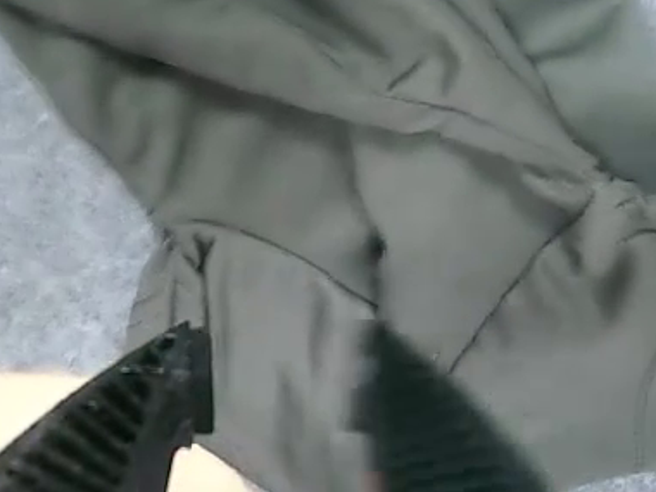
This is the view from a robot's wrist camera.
Operator: How far into the scene is the surface at (x=359, y=38), counting from the camera? (in centimeters) Roughly is fine.
Robot: 23cm
Operator: Is the surface at (x=344, y=484) less than 41cm away from where the picture was taken?
Robot: yes
Operator: the depth at the surface at (x=170, y=228)? (in centimeters) Roughly is fine.
Robot: 24cm
Operator: how far away is the surface at (x=69, y=59) from the camera in this shot
(in centimeters) Roughly is fine.
Robot: 23cm
Operator: Could you estimate how far the surface at (x=622, y=19) is from the camera? (in centimeters) Roughly is fine.
Robot: 24cm
Operator: What depth does the camera see the surface at (x=209, y=85) at? (in centimeters) Roughly is fine.
Robot: 23cm
